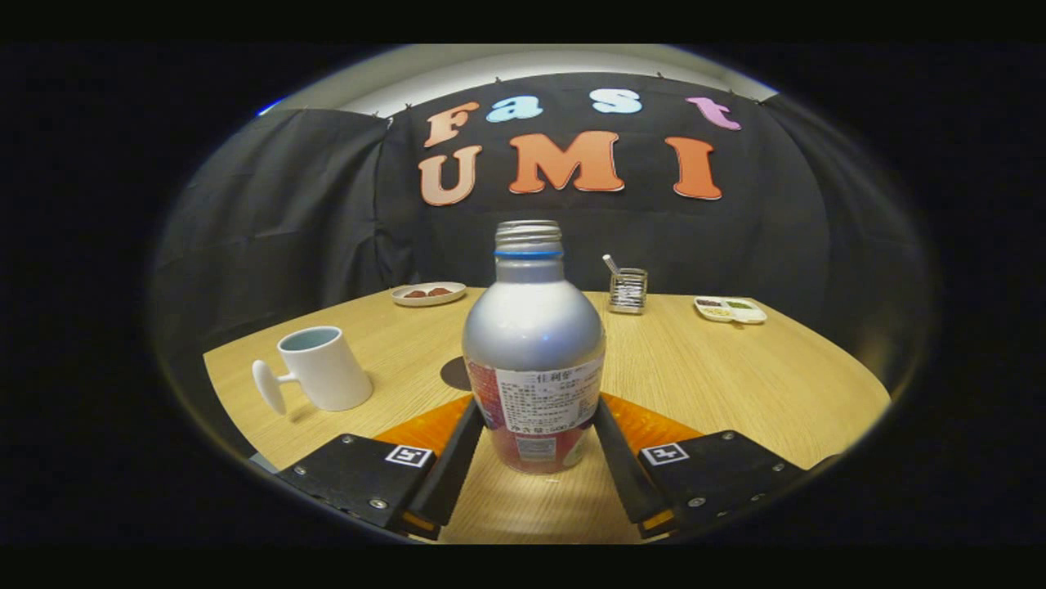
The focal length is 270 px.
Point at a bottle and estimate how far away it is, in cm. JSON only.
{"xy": [535, 336], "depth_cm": 9.9}
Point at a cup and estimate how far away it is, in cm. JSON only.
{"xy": [321, 362], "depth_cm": 18.3}
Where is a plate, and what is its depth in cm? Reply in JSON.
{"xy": [415, 301], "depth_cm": 63.2}
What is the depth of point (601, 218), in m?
0.820
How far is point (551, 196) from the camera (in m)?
0.843
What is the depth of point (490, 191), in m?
0.898
